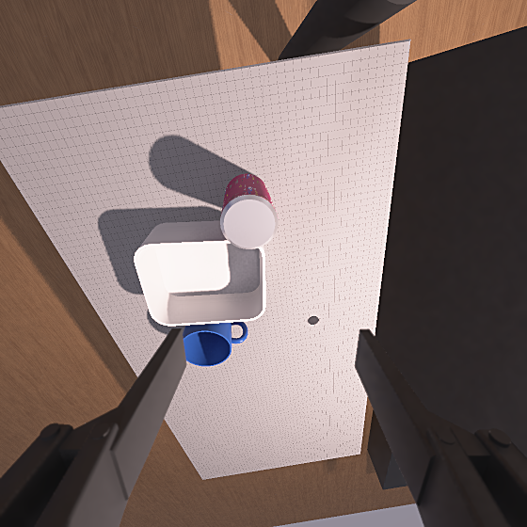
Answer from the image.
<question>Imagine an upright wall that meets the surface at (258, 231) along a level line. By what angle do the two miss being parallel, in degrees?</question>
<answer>90</answer>
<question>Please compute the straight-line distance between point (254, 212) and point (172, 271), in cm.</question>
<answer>23.2</answer>
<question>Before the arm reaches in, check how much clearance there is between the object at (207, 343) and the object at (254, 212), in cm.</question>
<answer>17.9</answer>
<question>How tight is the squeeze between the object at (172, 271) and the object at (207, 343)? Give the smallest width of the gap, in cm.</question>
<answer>1.1</answer>
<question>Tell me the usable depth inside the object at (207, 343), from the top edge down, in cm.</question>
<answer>7.7</answer>
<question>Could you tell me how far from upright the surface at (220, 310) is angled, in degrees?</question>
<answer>0</answer>
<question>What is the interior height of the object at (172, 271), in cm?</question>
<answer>7.2</answer>
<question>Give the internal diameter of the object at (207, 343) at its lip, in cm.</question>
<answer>8.4</answer>
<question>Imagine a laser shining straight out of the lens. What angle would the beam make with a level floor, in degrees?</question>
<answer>59</answer>
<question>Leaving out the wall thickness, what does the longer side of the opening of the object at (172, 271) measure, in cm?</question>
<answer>17.2</answer>
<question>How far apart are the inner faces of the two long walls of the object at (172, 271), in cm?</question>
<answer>13.9</answer>
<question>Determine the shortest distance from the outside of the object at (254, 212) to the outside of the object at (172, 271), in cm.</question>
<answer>0.7</answer>
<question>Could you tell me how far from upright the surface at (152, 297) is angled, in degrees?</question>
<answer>2</answer>
